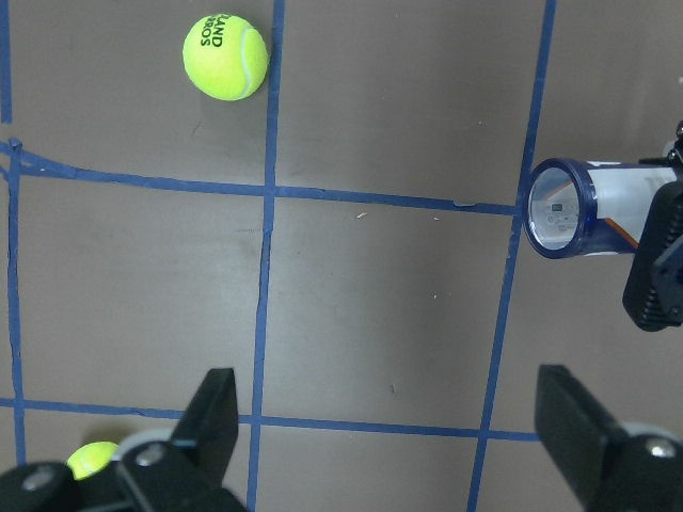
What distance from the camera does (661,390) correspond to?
0.526 metres

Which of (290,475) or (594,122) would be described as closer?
(594,122)

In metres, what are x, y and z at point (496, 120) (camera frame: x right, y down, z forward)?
(0.135, -0.124, 0.461)

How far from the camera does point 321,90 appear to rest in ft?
1.478

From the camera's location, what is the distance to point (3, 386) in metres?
0.500

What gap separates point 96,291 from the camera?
1.581ft

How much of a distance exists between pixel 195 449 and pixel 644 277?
28.2 centimetres

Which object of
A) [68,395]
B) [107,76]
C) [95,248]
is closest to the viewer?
[107,76]

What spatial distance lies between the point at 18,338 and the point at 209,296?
19.4 centimetres

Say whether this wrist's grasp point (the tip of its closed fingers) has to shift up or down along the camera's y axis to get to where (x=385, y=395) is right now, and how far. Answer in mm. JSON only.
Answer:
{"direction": "down", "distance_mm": 107}

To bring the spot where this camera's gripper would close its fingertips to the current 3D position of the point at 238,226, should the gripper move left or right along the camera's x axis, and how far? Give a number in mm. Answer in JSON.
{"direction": "left", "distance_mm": 117}

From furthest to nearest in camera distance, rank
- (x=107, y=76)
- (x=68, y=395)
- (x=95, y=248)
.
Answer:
(x=68, y=395), (x=95, y=248), (x=107, y=76)

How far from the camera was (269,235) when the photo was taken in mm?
476

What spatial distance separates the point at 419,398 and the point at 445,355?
53mm

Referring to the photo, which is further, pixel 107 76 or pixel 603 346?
pixel 603 346

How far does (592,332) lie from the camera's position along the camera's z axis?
509mm

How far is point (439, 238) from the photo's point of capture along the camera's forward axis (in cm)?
48.3

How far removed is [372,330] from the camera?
0.500 metres

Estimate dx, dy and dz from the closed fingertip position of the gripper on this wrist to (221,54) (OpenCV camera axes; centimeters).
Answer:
(-11.0, -19.1, 22.3)

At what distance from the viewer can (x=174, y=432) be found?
11.0cm

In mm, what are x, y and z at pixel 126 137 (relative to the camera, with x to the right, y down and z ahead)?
(-203, -107, 453)

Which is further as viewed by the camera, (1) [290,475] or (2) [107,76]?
(1) [290,475]

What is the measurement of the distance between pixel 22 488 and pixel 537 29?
0.488 metres

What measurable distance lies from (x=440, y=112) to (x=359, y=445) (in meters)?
0.347

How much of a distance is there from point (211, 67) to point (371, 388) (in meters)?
0.336

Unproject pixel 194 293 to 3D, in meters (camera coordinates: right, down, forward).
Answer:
(-0.151, 0.039, 0.486)

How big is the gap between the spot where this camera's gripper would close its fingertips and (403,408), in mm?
383
